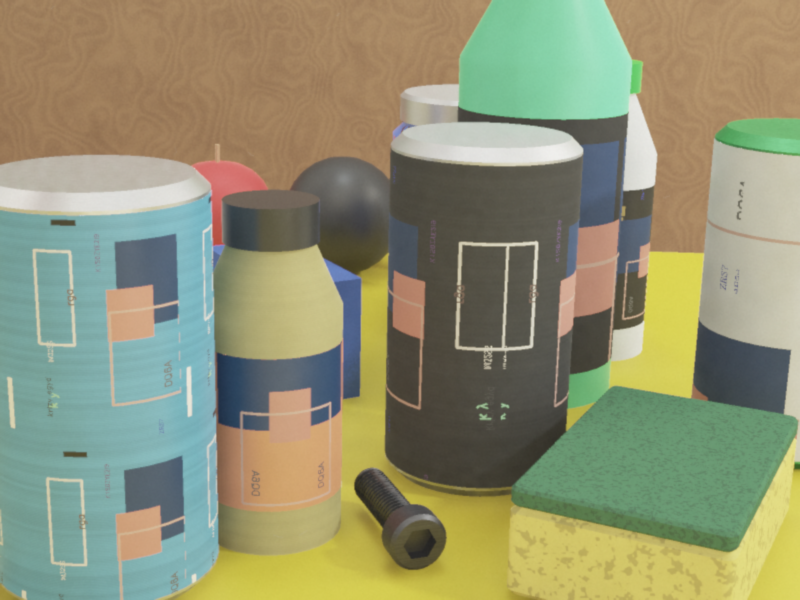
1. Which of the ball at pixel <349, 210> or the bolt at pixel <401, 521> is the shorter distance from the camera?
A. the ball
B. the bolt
B
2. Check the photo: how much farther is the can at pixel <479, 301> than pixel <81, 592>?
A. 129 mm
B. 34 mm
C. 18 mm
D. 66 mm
D
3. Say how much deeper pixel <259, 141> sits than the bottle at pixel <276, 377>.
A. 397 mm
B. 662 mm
B
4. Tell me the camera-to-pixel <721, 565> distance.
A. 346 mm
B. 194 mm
A
